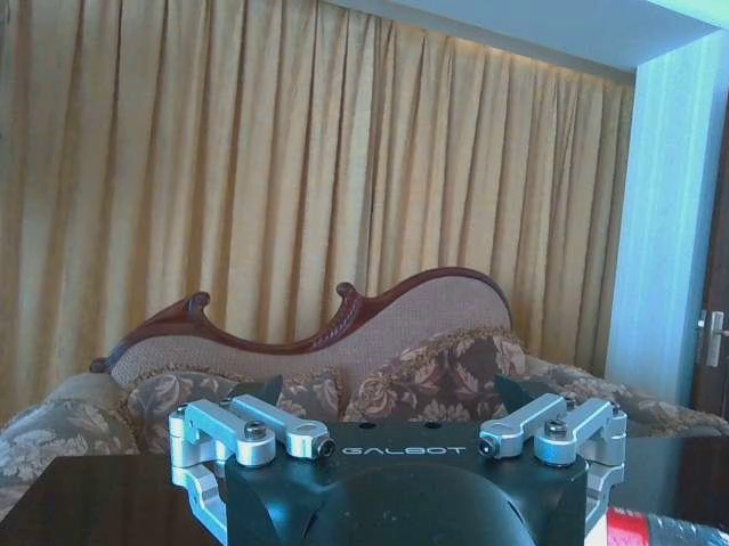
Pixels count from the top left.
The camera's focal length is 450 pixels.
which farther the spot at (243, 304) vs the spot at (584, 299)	The spot at (584, 299)
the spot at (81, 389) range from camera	1.4 m
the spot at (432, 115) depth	2.5 m
